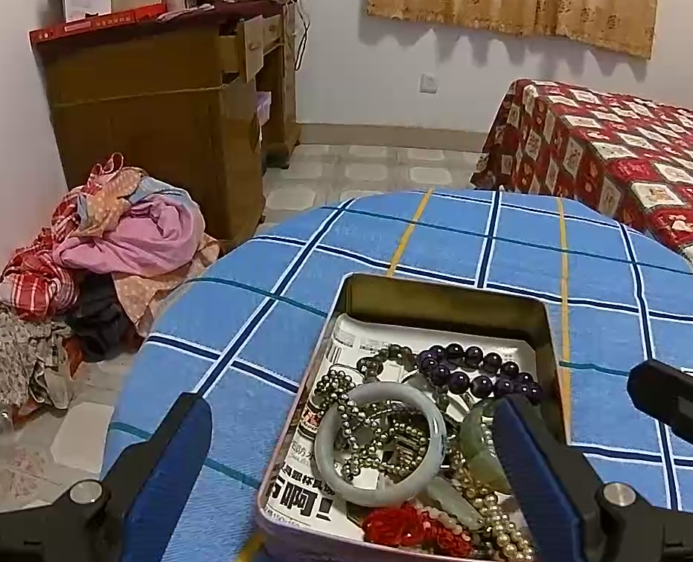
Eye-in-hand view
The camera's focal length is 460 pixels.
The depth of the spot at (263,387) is 290 millimetres.
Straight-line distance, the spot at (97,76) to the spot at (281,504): 1269 millimetres.
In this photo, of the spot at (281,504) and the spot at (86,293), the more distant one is the spot at (86,293).
